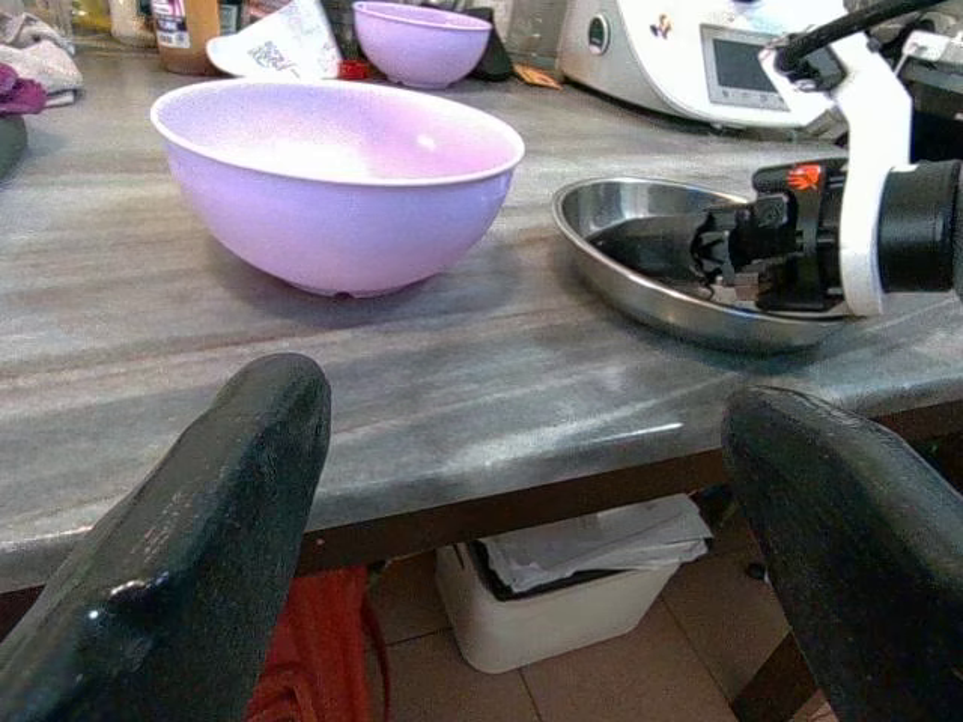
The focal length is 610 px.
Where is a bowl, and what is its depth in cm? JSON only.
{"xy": [355, 188], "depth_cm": 19.4}
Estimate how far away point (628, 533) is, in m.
0.790
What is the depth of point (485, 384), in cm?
22.2
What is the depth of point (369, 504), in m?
0.184
